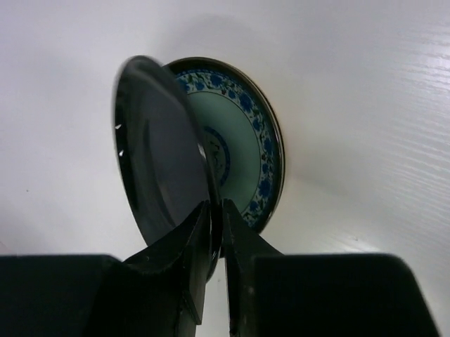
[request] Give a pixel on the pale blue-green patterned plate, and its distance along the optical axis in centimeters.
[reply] column 242, row 150, 19.6 cm
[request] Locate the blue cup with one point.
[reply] no blue cup in this image
